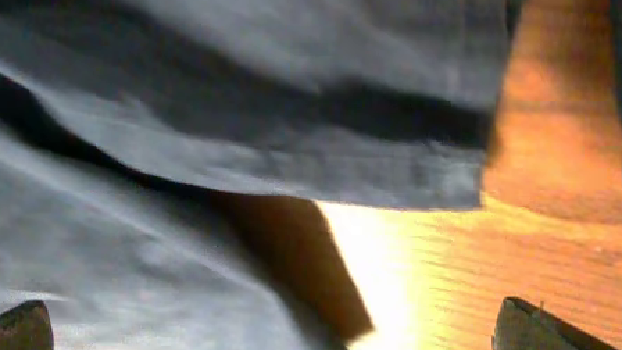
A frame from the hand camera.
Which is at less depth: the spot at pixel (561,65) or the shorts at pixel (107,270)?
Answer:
Looks like the spot at pixel (561,65).
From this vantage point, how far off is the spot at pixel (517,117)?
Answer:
The depth is 0.165 meters.
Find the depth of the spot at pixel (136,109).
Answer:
It's 0.174 meters away.
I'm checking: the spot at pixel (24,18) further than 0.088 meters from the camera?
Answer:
Yes.
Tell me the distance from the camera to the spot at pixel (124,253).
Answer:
About 0.201 meters.
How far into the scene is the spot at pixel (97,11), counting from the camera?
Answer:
I'd say 0.184 meters.
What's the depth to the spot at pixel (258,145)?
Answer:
About 0.172 meters.
